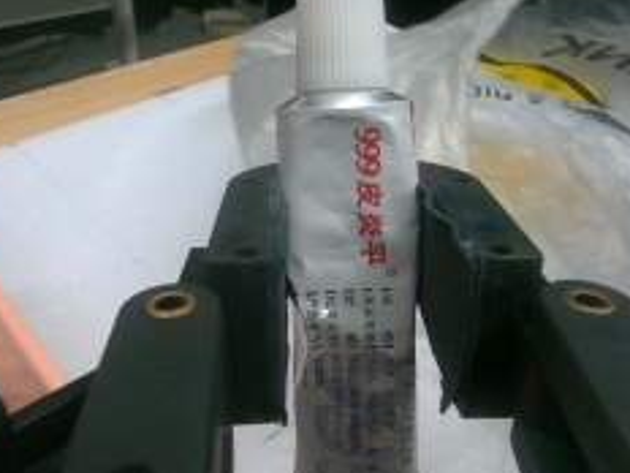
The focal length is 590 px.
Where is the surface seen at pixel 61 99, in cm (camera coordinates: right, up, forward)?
(-20.3, 11.0, 47.2)

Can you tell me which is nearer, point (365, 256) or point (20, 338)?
point (365, 256)

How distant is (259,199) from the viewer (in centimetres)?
10.0

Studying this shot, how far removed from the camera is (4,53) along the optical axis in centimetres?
170.9

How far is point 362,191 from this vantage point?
0.324ft

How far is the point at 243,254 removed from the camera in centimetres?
8.3

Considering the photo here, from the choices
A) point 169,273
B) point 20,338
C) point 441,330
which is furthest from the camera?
point 169,273

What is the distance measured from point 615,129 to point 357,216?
464 mm

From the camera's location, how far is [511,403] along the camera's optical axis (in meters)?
0.087

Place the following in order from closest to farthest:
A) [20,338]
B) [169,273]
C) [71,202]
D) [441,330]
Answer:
[441,330] → [20,338] → [169,273] → [71,202]

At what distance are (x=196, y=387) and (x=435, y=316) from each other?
4.7cm

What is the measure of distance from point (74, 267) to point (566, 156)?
0.355 metres

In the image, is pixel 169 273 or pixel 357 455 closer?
pixel 357 455

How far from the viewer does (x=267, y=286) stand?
0.263 ft

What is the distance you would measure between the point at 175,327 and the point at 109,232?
29.3cm

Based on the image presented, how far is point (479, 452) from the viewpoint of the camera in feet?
0.848

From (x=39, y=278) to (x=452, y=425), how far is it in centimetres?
22.4

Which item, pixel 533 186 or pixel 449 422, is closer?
pixel 449 422

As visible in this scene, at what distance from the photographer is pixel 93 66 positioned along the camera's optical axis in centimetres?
181.8

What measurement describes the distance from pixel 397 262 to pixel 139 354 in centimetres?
4.8

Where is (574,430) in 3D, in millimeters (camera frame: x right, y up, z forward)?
(28, -21, 63)

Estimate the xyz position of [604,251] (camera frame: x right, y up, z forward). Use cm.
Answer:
(18.3, -1.0, 37.1)

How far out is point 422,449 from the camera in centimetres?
25.7
